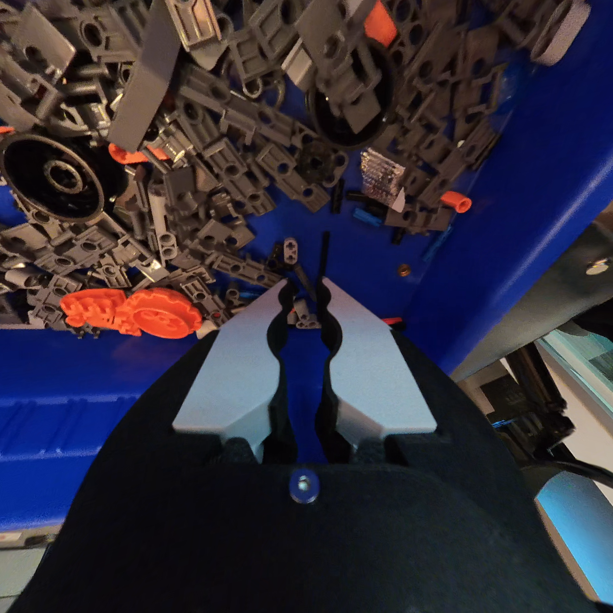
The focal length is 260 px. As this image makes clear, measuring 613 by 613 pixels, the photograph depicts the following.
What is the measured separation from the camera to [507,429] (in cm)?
225.0

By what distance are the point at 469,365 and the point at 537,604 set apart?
22.7cm

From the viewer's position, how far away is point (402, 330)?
191mm

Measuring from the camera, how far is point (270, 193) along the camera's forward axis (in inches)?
4.81

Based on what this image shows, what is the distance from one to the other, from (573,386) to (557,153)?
1.650m

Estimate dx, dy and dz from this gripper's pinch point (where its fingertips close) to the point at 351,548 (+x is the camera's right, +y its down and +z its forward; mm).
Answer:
(7, 55, -110)

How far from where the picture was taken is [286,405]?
0.266 ft

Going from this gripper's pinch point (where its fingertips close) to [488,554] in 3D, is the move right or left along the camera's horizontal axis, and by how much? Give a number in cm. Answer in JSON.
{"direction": "right", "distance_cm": 2.9}

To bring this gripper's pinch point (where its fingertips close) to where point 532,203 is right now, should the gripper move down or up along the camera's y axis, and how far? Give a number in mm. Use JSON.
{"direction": "up", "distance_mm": 26}

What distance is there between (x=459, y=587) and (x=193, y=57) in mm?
139

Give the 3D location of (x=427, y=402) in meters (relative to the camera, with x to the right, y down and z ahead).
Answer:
(0.032, 0.026, 0.069)

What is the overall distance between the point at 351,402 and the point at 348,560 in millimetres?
32

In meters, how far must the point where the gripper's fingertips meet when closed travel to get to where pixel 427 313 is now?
0.081

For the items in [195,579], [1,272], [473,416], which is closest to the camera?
[195,579]

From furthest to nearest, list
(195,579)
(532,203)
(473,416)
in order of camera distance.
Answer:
(532,203) > (473,416) > (195,579)

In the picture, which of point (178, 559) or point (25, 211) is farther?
point (25, 211)

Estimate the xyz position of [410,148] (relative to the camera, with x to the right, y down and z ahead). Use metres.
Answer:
(0.045, -0.069, 0.112)

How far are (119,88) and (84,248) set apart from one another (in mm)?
66

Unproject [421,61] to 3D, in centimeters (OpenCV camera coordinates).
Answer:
(4.0, -8.4, 8.8)

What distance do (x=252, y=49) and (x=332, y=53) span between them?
25 millimetres

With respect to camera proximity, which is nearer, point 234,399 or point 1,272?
point 234,399

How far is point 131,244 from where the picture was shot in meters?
0.120

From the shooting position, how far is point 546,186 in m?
0.100

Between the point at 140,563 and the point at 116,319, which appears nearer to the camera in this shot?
the point at 140,563

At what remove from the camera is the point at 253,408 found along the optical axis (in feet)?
0.220

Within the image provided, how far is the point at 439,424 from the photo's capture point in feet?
0.209

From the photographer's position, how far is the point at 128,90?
0.073 metres
